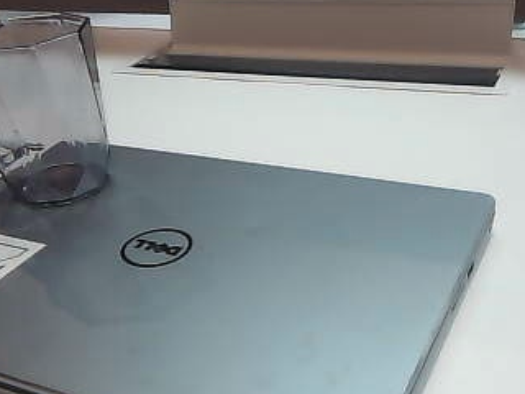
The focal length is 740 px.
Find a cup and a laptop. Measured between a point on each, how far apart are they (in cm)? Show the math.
Cup: at (20, 77), depth ≈ 43.7 cm
Laptop: at (232, 317), depth ≈ 35.0 cm
Gap across the image ≈ 18.1 cm
Depth gap = 43.7 − 35.0 = 8.7 cm
Distance = √(gap across the image² + depth gap²) = √(18.1² + 8.7²) = 20.1 cm
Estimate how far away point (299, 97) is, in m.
0.656
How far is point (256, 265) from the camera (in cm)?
38.8
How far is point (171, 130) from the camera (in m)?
0.619
